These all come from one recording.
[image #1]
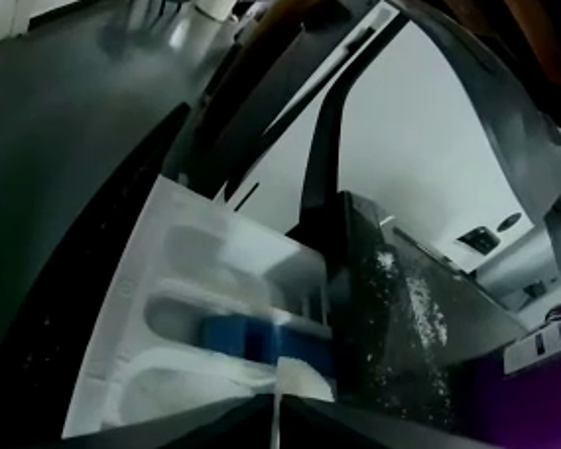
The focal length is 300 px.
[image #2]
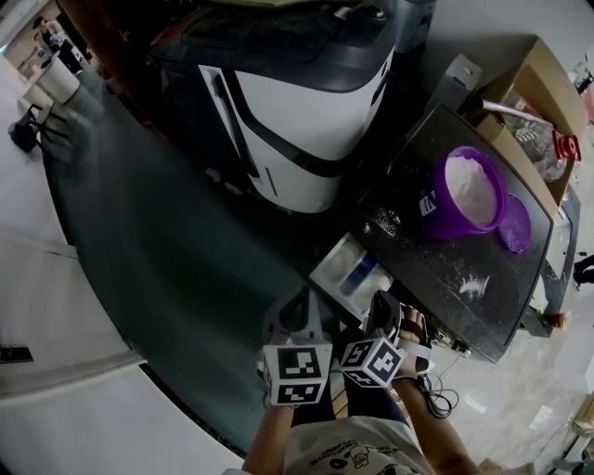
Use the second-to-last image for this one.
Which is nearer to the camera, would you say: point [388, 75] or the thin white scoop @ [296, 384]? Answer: The thin white scoop @ [296, 384].
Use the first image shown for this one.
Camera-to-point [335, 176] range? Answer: 49.1 centimeters.
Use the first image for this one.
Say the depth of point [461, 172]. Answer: 38.9 centimeters.
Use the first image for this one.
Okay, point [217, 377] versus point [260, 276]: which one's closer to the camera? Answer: Point [217, 377].
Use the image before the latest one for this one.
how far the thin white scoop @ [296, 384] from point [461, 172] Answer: 40.0 centimeters.
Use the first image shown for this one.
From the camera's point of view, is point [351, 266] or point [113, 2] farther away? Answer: Point [113, 2].
